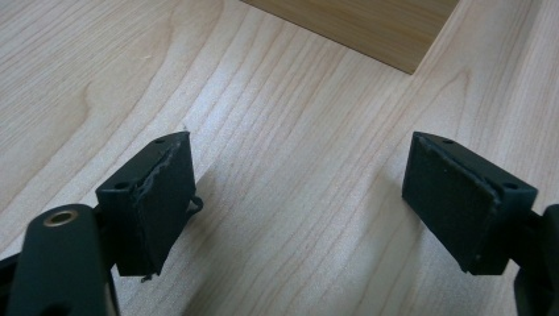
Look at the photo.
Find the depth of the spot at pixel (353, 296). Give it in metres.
0.087 m
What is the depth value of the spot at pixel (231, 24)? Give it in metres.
0.137 m
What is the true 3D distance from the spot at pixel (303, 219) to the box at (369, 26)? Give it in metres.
0.083 m
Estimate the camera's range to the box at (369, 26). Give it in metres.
0.117 m
